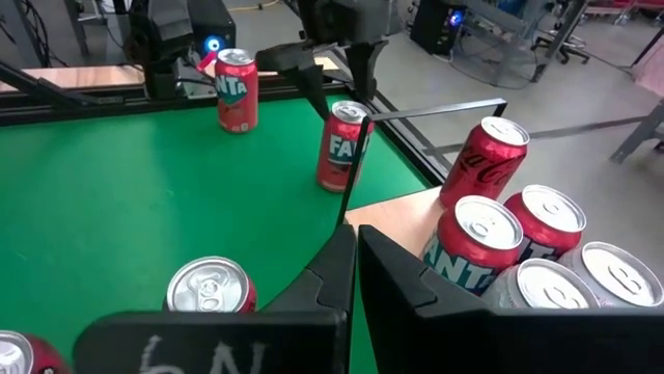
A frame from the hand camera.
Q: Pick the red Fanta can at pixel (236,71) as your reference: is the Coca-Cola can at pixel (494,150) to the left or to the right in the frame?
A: right
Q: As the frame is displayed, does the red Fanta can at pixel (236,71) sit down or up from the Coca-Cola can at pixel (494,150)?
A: up
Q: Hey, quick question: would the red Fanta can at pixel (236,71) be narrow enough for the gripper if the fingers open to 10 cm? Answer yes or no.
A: yes
